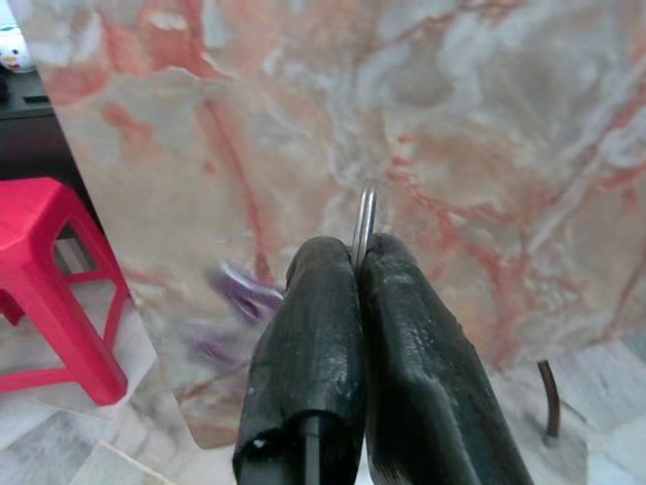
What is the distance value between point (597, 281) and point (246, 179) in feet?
1.912

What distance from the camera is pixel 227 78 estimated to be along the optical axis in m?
0.340

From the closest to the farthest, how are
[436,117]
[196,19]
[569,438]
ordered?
[196,19] < [436,117] < [569,438]

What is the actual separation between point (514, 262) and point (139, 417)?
87.1cm

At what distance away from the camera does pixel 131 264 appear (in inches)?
16.40

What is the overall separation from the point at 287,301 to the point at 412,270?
2.5cm

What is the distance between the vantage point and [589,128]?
1.538 ft

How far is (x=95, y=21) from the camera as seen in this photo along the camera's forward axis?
29.7 centimetres

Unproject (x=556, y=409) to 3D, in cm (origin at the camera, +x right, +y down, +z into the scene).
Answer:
(47.5, 35.2, 82.0)

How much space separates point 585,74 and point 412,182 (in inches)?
8.30

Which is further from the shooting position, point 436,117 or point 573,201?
point 573,201

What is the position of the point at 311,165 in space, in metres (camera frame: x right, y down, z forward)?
(-0.010, -0.069, 0.405)

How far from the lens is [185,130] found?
356 millimetres

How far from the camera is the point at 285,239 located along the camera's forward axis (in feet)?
1.464

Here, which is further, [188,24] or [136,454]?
[136,454]

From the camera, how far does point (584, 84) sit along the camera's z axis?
0.432 m

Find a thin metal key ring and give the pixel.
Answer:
(365, 217)

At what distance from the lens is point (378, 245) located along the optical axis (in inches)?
3.41
